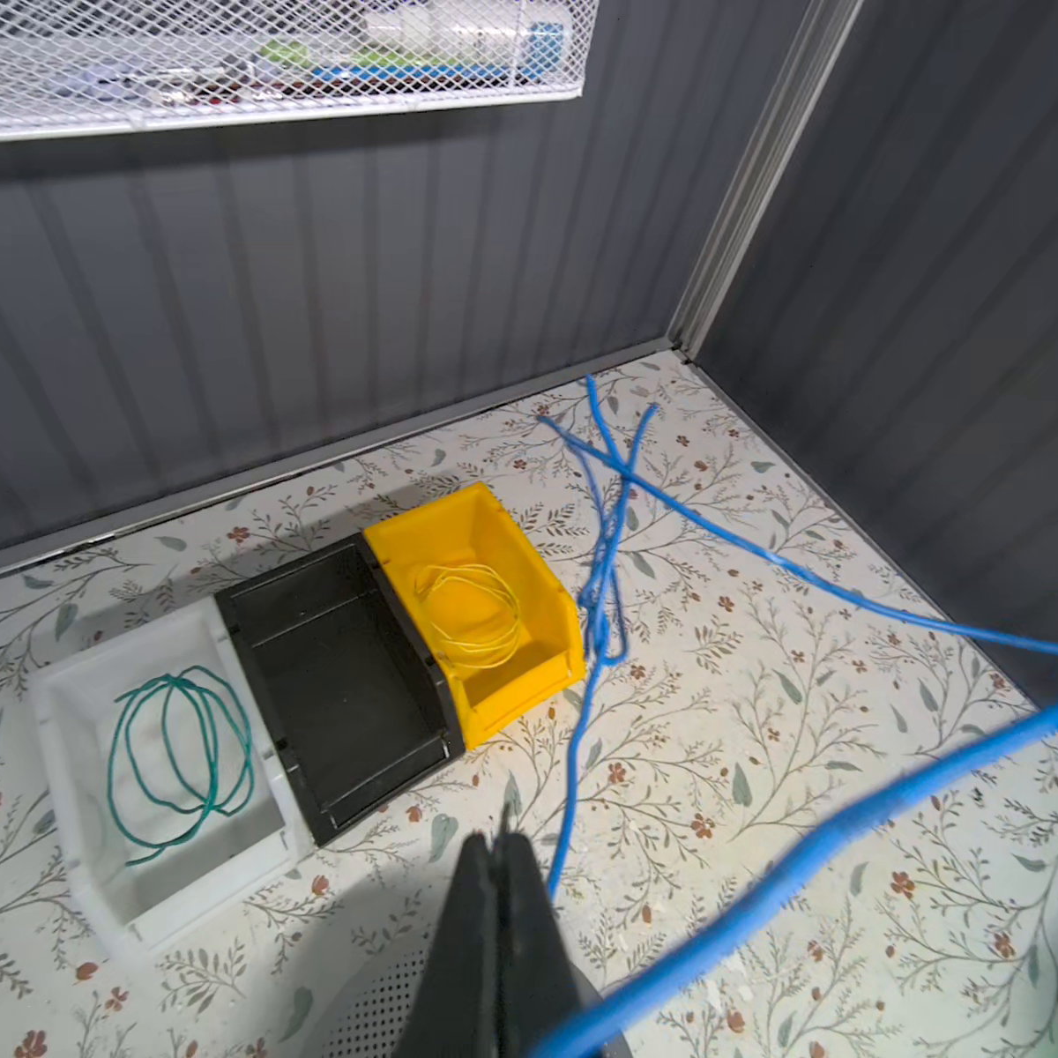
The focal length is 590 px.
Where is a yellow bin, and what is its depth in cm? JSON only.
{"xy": [441, 548], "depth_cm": 56.7}
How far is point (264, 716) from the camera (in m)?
0.400
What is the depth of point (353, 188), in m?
0.482
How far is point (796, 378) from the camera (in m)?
0.764
